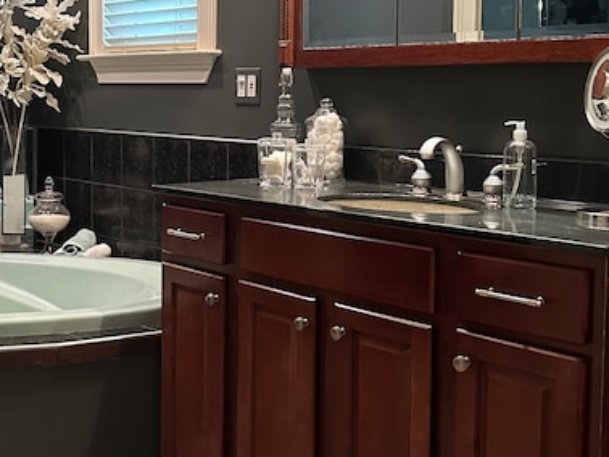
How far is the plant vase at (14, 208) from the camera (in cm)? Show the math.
Edges: (15, 174), (13, 235)
Physical span ≈ 23.2 cm
Span in the image = √((15 - 13)² + (235 - 174)²) = 61 px
Focal length ≈ 1030 px
Distance from the camera = focal length × physical span / span in the image = 1030 × 23.2 / 61 = 391.7 cm
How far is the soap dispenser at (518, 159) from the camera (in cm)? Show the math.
Edges: (520, 120), (520, 208)
Physical span ≈ 20.0 cm
Span in the image = 208 - 120 = 88 px
Distance from the camera = focal length × physical span / span in the image = 1030 × 20.0 / 88 = 234.1 cm
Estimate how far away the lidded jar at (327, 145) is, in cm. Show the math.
Edges: (324, 97), (324, 182)
Physical span ≈ 23.7 cm
Span in the image = 182 - 97 = 85 px
Distance from the camera = focal length × physical span / span in the image = 1030 × 23.7 / 85 = 287.2 cm
